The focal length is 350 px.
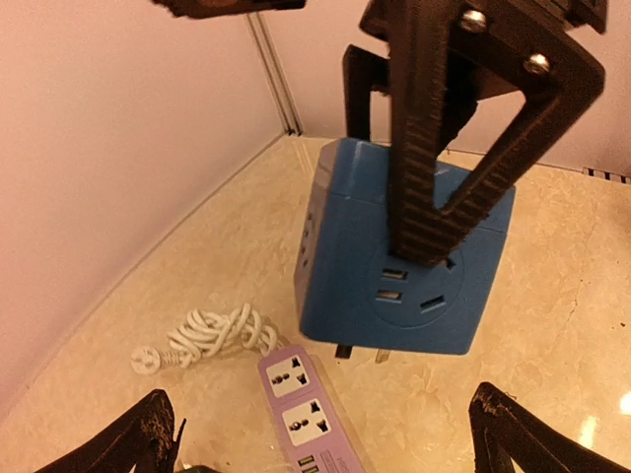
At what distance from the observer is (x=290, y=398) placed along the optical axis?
27.8 cm

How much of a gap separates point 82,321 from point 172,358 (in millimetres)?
262

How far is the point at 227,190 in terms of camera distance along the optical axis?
64.2 cm

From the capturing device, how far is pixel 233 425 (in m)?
0.30

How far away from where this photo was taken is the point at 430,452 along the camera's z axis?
236mm

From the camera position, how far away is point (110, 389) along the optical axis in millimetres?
366

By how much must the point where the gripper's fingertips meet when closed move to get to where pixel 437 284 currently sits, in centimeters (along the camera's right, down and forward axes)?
(3.4, -3.7, 0.4)

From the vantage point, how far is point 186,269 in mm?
503

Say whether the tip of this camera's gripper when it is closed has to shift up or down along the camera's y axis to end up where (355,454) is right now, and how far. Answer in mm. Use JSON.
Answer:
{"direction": "down", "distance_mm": 116}

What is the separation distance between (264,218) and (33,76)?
434mm

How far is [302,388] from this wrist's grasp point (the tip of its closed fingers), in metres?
0.21

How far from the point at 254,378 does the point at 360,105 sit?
0.30 meters

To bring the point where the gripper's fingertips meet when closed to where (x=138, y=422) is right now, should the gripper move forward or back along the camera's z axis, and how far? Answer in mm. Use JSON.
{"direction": "back", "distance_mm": 20}

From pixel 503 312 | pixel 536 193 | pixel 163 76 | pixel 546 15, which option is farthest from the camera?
pixel 163 76

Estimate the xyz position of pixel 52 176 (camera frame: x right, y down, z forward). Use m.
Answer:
(-0.402, -0.092, 0.420)

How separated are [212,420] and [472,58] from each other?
36.0 cm

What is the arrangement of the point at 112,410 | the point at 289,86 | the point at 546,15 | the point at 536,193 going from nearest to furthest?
the point at 546,15 → the point at 112,410 → the point at 536,193 → the point at 289,86

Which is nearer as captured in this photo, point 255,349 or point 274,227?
point 255,349

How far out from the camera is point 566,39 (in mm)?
62

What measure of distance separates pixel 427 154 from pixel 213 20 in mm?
679

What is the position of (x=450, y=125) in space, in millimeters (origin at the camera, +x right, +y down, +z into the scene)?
(59, -50, 142)

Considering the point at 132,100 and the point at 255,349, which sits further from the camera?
the point at 132,100

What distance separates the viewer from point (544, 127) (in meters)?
0.07

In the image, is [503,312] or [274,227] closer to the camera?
[503,312]

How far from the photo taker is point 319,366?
0.33m

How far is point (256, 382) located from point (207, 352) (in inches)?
2.71

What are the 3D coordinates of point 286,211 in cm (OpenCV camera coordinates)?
(-4.6, -4.0, 53.8)
